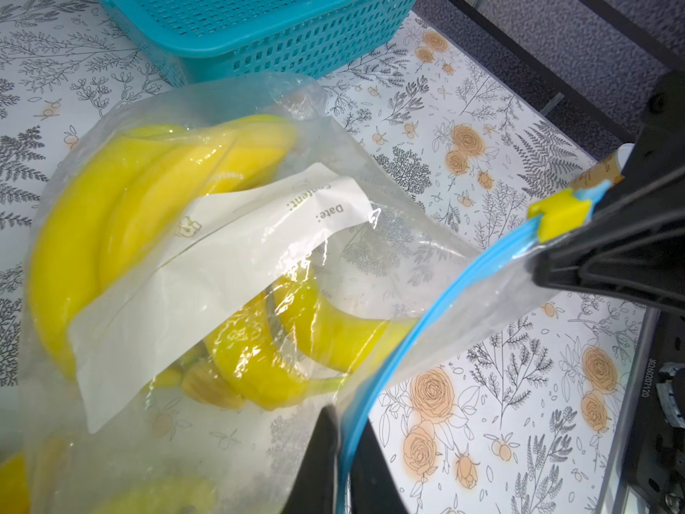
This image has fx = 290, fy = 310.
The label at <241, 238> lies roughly 8cm from the fingertips.
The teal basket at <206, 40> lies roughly 21cm from the fingertips.
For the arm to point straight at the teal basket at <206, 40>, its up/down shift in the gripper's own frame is 12cm up.
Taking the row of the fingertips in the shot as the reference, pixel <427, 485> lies below it.
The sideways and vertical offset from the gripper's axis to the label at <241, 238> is 4cm left and 4cm up.
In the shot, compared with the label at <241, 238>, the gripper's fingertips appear lower.
